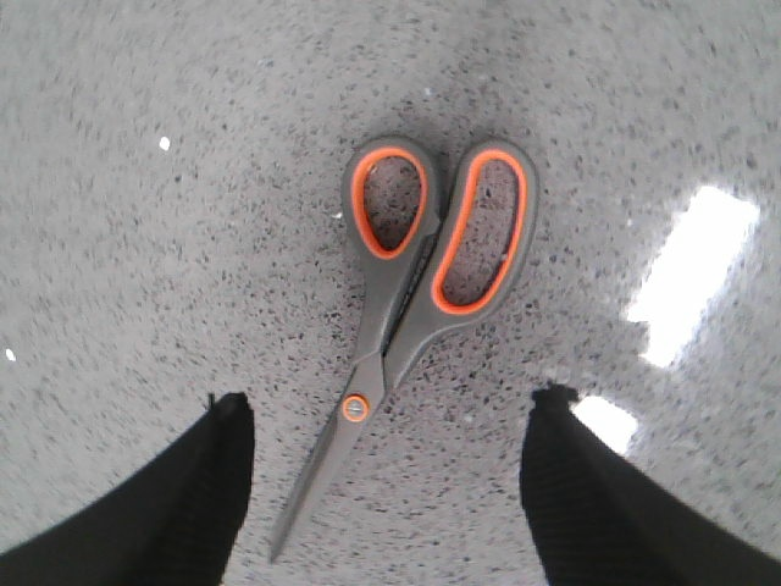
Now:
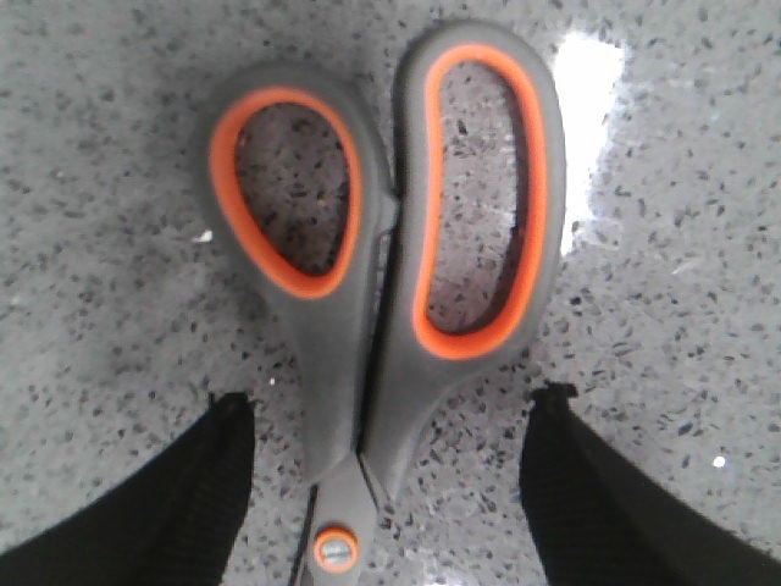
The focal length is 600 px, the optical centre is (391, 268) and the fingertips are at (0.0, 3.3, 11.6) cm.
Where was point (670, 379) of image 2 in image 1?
[575, 368]
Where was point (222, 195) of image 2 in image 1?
[353, 196]
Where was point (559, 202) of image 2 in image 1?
[525, 245]
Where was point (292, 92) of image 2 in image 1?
[404, 152]
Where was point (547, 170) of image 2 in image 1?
[523, 226]
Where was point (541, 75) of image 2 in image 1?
[532, 175]
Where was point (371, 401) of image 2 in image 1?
[397, 328]
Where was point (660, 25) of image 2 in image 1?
[609, 166]
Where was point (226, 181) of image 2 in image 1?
[358, 189]
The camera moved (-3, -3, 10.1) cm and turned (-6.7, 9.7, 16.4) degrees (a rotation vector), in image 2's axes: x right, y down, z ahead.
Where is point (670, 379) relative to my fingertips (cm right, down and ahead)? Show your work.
Same point in image 1: (575, 368)
Lens distortion: small
Corrected for the turn = (575, 368) rotated by (6.7, -9.7, -16.4) degrees = (478, 256)
Shift in x = 478 - 670 = -192 px
Pixels from centre = 478 - 391 = 87 px
Depth = (focal length * move right - pixels from centre * move ahead) / shift = (600 * (-3) - 87 * 10.1) / (-192) = (-1800 - 878.7) / (-192) = -2678.7 / (-192) = 14.0 cm
Right of the camera = (x - centre x) * depth / focal length = (670 - 391) * 14.0 / 600 = 6.5 cm
Down from the camera = (y - centre y) * depth / focal length = (379 - 268) * 14.0 / 600 = 2.6 cm
From the fingertips = (right, down, depth) - fingertips = (6.5, 2.6, 14.0) - (0.0, 3.3, 11.6) = (6.5, -0.7, 2.4) cm
Would the fingertips close on that exact spot? no
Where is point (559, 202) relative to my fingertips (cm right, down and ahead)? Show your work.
Same point in image 1: (525, 245)
Lens distortion: small
Corrected for the turn = (525, 245) rotated by (6.7, -9.7, -16.4) degrees = (402, 154)
Shift in x = 402 - 559 = -157 px
Pixels from centre = 402 - 391 = 11 px
Depth = (focal length * move right - pixels from centre * move ahead) / shift = (600 * (-3) - 11 * 10.1) / (-157) = (-1800 - 111.1) / (-157) = -1911.1 / (-157) = 12.2 cm
Right of the camera = (x - centre x) * depth / focal length = (559 - 391) * 12.2 / 600 = 3.4 cm
Down from the camera = (y - centre y) * depth / focal length = (202 - 268) * 12.2 / 600 = -1.3 cm
From the fingertips = (right, down, depth) - fingertips = (3.4, -1.3, 12.2) - (0.0, 3.3, 11.6) = (3.4, -4.6, 0.6) cm
Would the fingertips close on that exact spot? no
